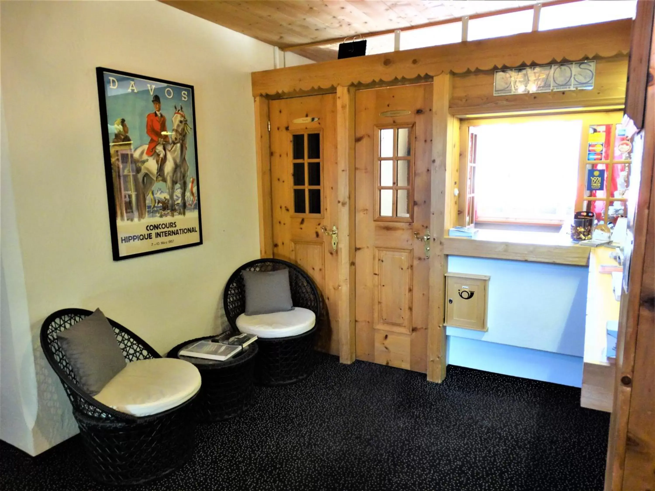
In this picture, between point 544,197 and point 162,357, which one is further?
point 544,197

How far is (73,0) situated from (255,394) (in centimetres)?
251

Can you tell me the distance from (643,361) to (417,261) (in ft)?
7.52

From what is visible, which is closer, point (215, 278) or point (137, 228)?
point (137, 228)

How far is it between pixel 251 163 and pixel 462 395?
2.33 m

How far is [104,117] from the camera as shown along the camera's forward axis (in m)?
2.45

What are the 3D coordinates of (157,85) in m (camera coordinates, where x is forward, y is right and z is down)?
(2.74, -1.05, -0.99)

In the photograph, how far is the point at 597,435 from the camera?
245 cm

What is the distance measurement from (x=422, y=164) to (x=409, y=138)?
217 mm

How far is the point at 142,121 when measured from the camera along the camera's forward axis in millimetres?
2650

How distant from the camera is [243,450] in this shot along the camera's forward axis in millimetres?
2367

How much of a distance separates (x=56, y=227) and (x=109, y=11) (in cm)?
123

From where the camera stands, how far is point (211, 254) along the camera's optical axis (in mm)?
3256

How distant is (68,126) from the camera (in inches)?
90.7

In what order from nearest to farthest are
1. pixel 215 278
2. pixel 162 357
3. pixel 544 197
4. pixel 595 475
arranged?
pixel 595 475 < pixel 162 357 < pixel 215 278 < pixel 544 197

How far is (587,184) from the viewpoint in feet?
9.91

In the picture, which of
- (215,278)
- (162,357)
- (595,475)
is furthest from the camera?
(215,278)

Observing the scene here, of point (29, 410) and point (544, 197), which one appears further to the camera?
point (544, 197)

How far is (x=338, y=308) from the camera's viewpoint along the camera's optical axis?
3.51m

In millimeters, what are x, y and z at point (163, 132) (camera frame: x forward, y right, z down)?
(2783, -1034, -709)

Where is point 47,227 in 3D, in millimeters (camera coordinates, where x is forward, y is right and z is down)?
(2250, -1422, -93)

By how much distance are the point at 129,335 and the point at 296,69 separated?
7.25 ft

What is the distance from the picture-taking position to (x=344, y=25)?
318 cm
